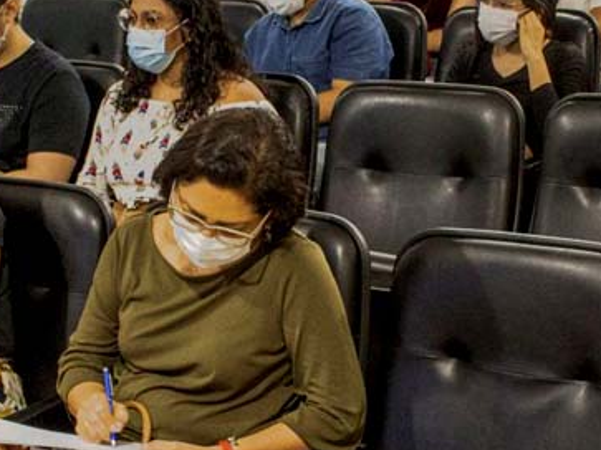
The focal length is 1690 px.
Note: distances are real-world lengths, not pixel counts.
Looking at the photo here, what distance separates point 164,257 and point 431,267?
0.44m

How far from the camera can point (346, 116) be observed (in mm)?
3982

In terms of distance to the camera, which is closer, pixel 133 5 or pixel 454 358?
pixel 454 358

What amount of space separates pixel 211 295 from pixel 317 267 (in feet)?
0.60

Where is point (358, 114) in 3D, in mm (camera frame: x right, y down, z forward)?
(135, -257, 3965)

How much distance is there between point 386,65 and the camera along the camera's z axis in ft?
16.0

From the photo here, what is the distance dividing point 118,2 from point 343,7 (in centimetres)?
113

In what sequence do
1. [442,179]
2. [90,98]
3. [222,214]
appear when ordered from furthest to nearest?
1. [90,98]
2. [442,179]
3. [222,214]

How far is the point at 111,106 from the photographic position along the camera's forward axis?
4015mm

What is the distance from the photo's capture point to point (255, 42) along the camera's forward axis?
5.08 m

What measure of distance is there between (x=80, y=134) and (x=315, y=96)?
1.95 feet

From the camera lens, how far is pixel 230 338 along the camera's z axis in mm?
2693

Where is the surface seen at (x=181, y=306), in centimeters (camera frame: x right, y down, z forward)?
(-19, 13, 275)

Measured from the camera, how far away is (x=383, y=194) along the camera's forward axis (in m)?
3.94

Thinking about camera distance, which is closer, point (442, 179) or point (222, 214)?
point (222, 214)

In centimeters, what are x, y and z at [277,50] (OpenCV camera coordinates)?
(-7, -52, 500)

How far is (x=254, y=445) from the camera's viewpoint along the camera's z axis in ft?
8.57

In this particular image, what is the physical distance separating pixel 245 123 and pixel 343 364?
1.37 feet

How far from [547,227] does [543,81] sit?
2.65ft

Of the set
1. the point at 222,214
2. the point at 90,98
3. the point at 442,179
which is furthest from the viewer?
the point at 90,98

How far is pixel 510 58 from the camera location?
4.49m

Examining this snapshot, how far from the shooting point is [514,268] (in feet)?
8.79

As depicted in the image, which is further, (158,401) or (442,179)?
(442,179)
